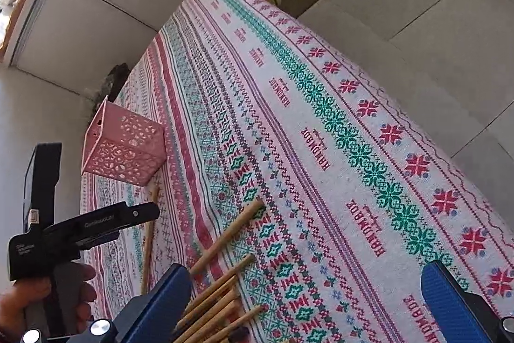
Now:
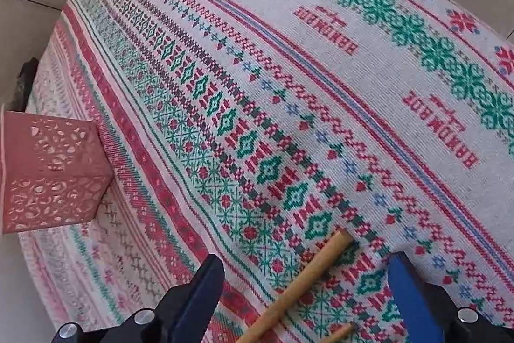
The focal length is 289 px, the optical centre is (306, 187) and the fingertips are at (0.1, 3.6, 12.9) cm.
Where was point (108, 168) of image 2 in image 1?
[164, 154]
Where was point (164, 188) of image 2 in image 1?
[191, 170]
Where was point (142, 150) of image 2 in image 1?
[185, 147]
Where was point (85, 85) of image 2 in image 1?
[161, 100]
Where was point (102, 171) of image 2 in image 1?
[160, 155]
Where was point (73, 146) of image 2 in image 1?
[146, 135]
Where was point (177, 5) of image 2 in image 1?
[223, 63]
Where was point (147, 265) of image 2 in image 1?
[168, 215]
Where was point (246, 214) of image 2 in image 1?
[222, 185]
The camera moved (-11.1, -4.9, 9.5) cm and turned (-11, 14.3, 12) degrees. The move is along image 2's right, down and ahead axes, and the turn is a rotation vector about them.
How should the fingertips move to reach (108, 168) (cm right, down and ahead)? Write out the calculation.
Match in image 1: (164, 154)
Lens distortion: too large to triangulate
Depth by eye ~ 16.9 cm
Right of the camera ~ -14.0 cm
Down from the camera ~ -1.3 cm
From the fingertips = (right, down, depth) - fingertips = (-14.0, -1.3, 16.9) - (0.1, 3.6, 12.9) = (-14.1, -4.9, 4.0) cm
Between the fingers? no
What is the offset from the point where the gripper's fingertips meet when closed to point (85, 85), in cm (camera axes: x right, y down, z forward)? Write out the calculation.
Match in image 1: (161, 100)
Lens distortion: too large to triangulate
Depth by eye ~ 19.9 cm
Right of the camera ~ -20.9 cm
Down from the camera ~ -9.6 cm
From the fingertips = (right, down, depth) - fingertips = (-20.9, -9.6, 19.9) - (0.1, 3.6, 12.9) = (-21.0, -13.2, 7.0) cm
Between the fingers? no
